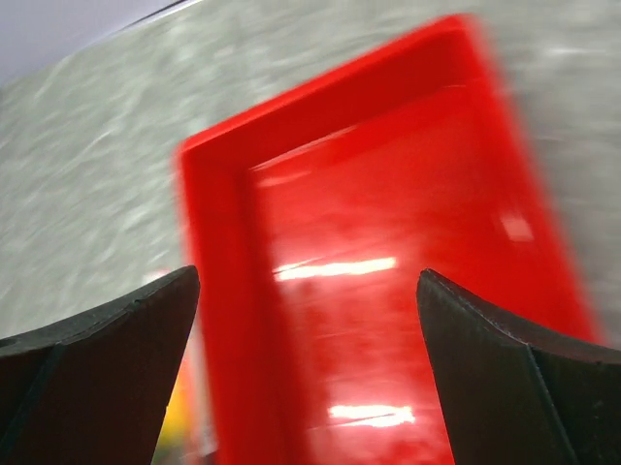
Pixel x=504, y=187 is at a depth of 32.5 centimeters.
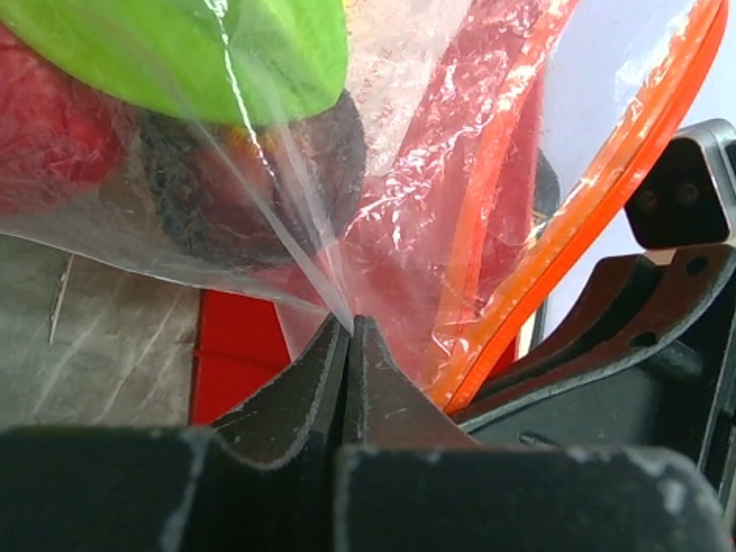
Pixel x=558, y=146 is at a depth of 14.4 centimeters.
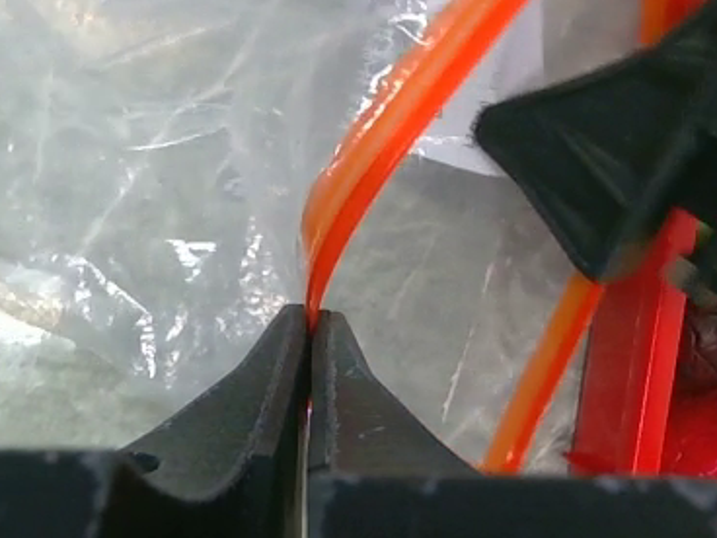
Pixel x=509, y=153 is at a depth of 24.9 centimeters.
